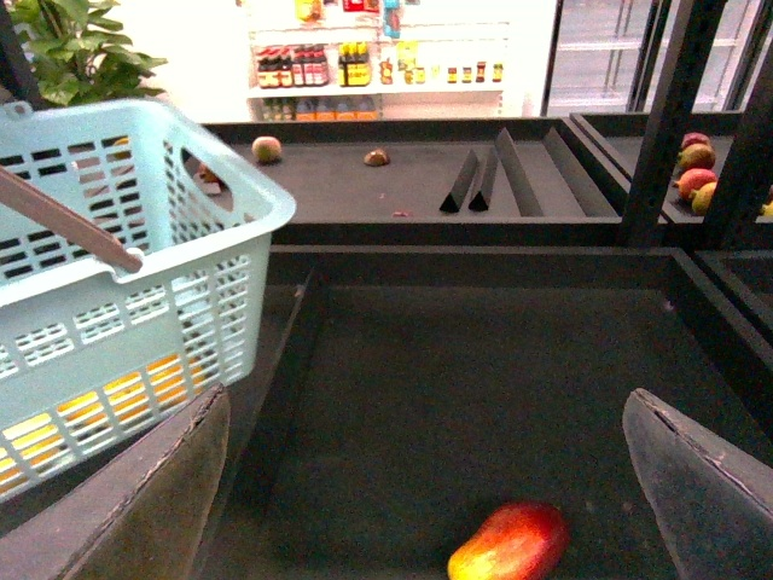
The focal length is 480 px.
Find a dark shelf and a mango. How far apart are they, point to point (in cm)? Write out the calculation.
Dark shelf: pixel (483, 363), depth ≈ 69.1 cm
Mango: pixel (509, 544), depth ≈ 41.8 cm
Gap across the image ≈ 12.5 cm
Depth gap = 69.1 - 41.8 = 27.3 cm
Straight-line distance = √(gap across the image² + depth gap²) = √(12.5² + 27.3²) = 30.0 cm
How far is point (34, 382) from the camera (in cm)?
32.1
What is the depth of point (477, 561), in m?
0.415
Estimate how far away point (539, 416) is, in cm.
60.7
